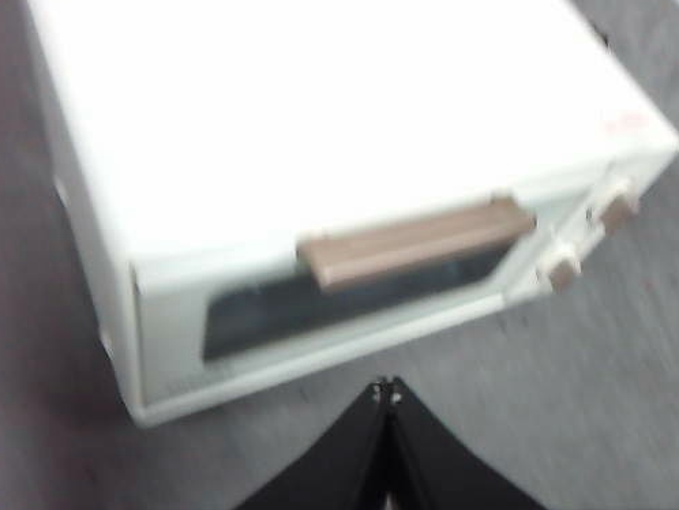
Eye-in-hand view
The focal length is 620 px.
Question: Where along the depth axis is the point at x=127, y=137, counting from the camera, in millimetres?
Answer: 294 millimetres

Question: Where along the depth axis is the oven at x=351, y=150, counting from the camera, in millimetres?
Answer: 324 millimetres

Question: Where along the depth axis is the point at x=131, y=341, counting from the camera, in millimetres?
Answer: 321 millimetres

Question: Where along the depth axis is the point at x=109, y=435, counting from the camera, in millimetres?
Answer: 414 millimetres

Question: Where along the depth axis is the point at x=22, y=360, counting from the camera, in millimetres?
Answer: 431 millimetres

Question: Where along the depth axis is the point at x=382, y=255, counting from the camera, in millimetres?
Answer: 301 millimetres

